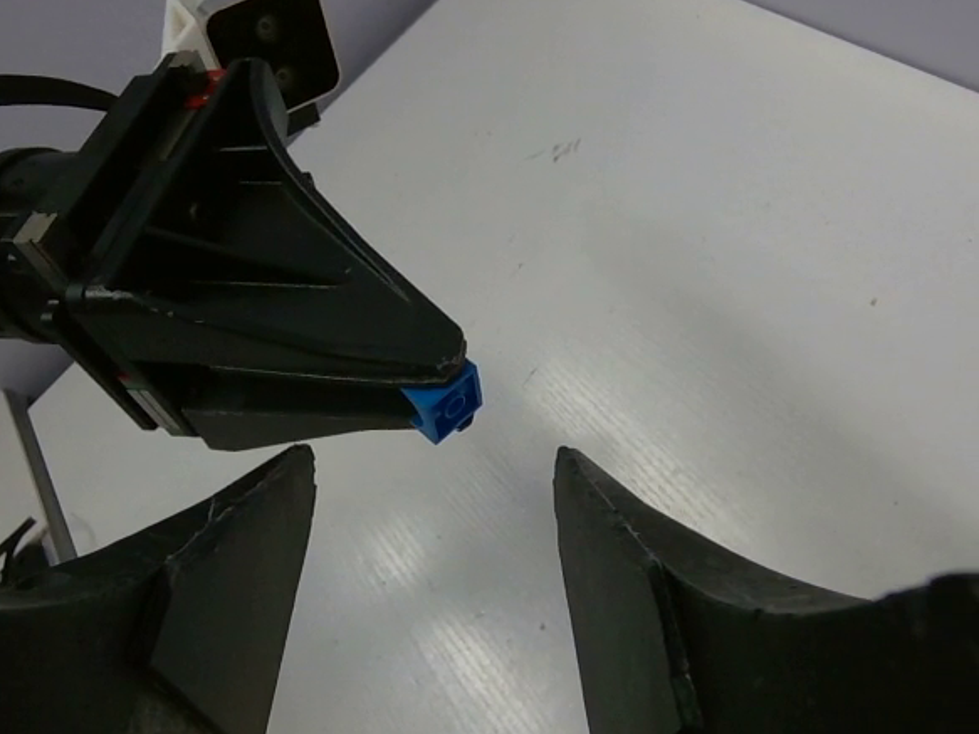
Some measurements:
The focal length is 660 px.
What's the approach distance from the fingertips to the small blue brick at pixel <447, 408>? 0.010 meters
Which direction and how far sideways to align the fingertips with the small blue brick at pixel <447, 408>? right by 0.004 meters
